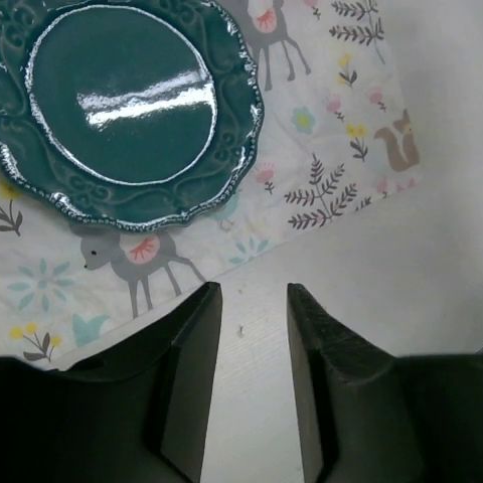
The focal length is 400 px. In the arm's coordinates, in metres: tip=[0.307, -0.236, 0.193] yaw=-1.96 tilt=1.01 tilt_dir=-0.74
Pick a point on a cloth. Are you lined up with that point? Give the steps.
Cloth: at (337, 151)
Going straight down, the gripper lands at: (152, 275)
Gap right in the image ≈ 0.176 m
Gap up in the image ≈ 0.116 m
Image right, in the arm's axes = (cos(yaw), sin(yaw)) = (cos(-1.96), sin(-1.96)) = (-0.379, -0.925)
Image up, in the arm's axes = (-sin(yaw), cos(yaw)) = (0.925, -0.379)
Move = gap right × image right + gap up × image up = 0.176 × (-0.379, -0.925) + 0.116 × (0.925, -0.379) = (0.041, -0.207) m
Goal = tip + move = (0.307, -0.236) + (0.041, -0.207) = (0.348, -0.443) m
Length of the move = √(0.041² + (-0.207)²) = 0.211 m
Lined up (within 0.02 m)? 0.211 ≥ 0.02, so no
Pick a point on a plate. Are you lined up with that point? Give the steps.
Plate: at (118, 110)
Going straight down, the gripper lands at: (152, 275)
Gap right in the image ≈ -0.027 m
Gap up in the image ≈ 0.122 m
Image right, in the arm's axes = (cos(yaw), sin(yaw)) = (cos(-1.96), sin(-1.96)) = (-0.379, -0.925)
Image up, in the arm's axes = (-sin(yaw), cos(yaw)) = (0.925, -0.379)
Move = gap right × image right + gap up × image up = -0.027 × (-0.379, -0.925) + 0.122 × (0.925, -0.379) = (0.123, -0.021) m
Goal = tip + move = (0.307, -0.236) + (0.123, -0.021) = (0.430, -0.257) m
Length of the move = √(0.123² + (-0.021)²) = 0.125 m
Lined up (within 0.02 m)? 0.125 ≥ 0.02, so no
